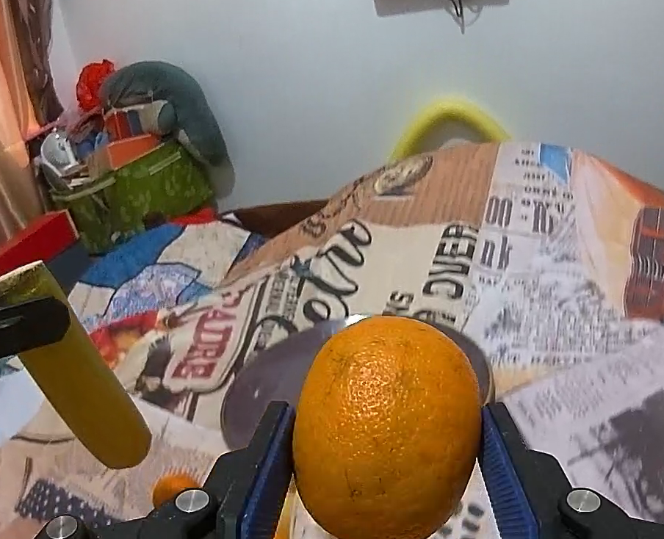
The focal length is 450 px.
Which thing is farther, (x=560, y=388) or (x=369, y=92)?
(x=369, y=92)

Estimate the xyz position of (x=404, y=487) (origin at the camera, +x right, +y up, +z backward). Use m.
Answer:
(0.015, -0.047, -0.089)

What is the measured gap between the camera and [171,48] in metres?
1.606

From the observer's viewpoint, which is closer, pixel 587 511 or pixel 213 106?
pixel 587 511

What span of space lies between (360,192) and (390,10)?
0.923 metres

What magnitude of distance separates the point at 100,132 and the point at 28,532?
1694mm

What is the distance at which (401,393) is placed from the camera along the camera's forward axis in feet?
0.308

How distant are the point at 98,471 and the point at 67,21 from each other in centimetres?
228.1

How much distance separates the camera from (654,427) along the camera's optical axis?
22.5 cm

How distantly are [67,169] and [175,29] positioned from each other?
697 millimetres

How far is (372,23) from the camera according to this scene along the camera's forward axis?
130.9 cm

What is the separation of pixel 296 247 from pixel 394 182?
0.561ft

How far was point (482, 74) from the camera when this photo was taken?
1.270 metres

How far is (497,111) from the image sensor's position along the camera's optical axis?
1.314 meters

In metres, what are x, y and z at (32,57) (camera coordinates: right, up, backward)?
(-1.390, 0.982, -1.578)

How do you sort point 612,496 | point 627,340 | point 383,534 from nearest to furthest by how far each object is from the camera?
point 383,534 → point 612,496 → point 627,340

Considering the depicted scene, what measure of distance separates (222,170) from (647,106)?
1.592 metres

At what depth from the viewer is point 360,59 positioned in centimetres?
139.1

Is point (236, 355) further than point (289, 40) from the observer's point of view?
No

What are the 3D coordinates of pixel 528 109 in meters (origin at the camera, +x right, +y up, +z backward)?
(0.600, 0.516, -1.270)

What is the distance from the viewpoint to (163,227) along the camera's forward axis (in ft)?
3.834

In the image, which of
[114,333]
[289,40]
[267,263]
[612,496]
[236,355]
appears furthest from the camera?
[289,40]

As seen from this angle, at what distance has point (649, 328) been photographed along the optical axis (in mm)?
303
